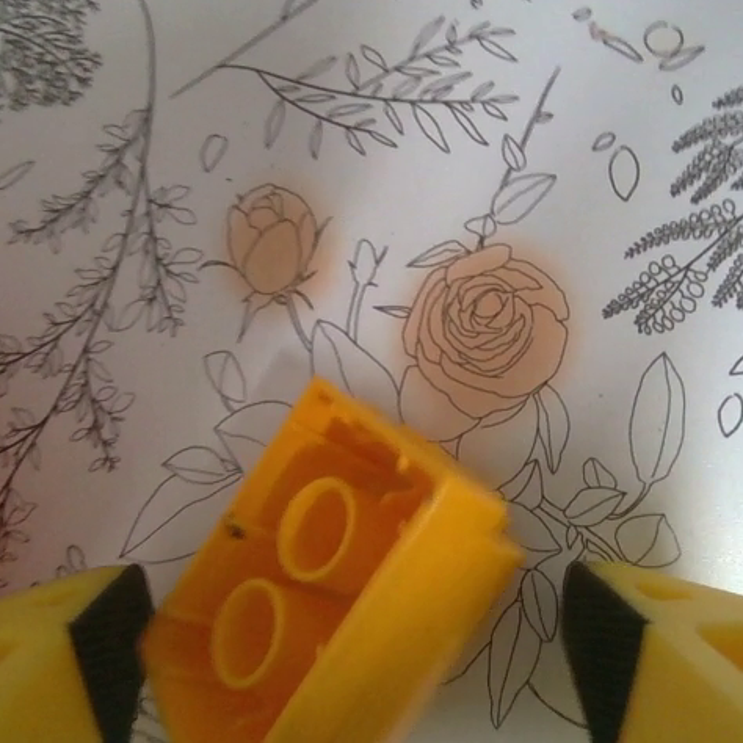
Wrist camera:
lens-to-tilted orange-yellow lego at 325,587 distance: 0.07 m
